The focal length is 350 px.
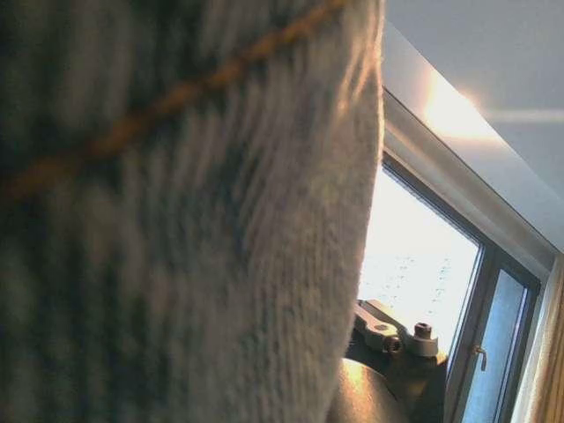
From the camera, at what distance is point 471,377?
6.173 ft

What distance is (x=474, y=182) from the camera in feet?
5.945

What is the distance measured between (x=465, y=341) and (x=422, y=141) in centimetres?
115.2

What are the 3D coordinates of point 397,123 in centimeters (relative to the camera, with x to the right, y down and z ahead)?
(57.3, -43.1, 164.5)

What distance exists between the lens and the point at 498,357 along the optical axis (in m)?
1.994

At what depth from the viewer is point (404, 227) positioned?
75.69 inches

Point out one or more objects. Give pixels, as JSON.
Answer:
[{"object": "denim", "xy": [175, 220]}]

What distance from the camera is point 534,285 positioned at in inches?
84.91

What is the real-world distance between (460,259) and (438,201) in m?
0.404

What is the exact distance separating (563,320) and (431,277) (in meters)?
0.720

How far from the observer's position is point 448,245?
201.5 centimetres

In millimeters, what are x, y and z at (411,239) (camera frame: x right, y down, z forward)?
(754, 145, 1936)

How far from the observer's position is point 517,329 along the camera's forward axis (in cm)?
207.6

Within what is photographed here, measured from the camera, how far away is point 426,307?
6.323ft
